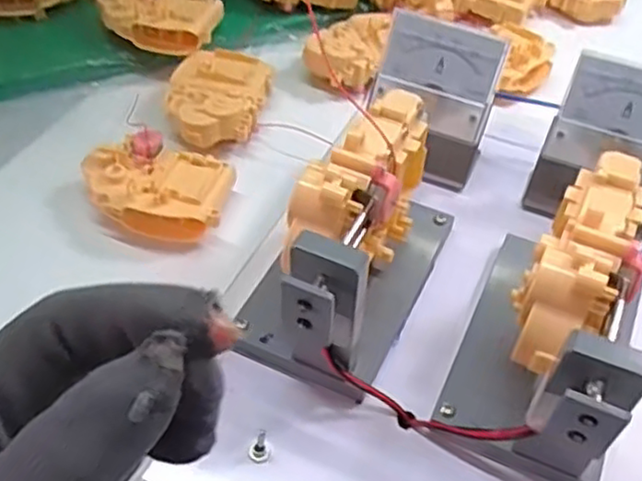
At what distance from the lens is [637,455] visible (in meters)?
0.277

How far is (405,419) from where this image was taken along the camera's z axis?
0.932 ft

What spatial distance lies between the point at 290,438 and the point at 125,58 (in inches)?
15.06

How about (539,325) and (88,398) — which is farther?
(539,325)

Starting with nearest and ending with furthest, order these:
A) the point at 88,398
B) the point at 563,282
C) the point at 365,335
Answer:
1. the point at 88,398
2. the point at 563,282
3. the point at 365,335

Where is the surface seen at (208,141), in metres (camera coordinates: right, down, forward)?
(-0.080, -0.070, 0.480)

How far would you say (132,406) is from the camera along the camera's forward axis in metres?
0.143

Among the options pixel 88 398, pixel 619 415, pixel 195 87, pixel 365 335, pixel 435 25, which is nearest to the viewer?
pixel 88 398

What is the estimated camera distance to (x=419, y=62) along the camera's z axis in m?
0.368

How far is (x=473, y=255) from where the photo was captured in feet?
1.155

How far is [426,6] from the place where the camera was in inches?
22.68

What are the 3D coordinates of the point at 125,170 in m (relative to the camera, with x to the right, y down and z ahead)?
(-0.127, -0.045, 0.439)

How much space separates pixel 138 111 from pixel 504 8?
332 millimetres

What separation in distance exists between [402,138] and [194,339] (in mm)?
171

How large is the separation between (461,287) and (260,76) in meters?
0.258

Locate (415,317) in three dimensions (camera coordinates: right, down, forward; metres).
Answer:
(0.046, 0.037, 0.322)

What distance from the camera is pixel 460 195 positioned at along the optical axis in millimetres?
378

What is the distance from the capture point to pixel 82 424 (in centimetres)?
14.5

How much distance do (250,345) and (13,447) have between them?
0.506ft

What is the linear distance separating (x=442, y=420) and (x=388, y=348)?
45 millimetres

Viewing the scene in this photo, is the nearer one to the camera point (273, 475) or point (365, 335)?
point (273, 475)

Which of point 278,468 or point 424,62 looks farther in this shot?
point 424,62

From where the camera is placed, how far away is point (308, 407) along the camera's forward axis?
0.939 ft
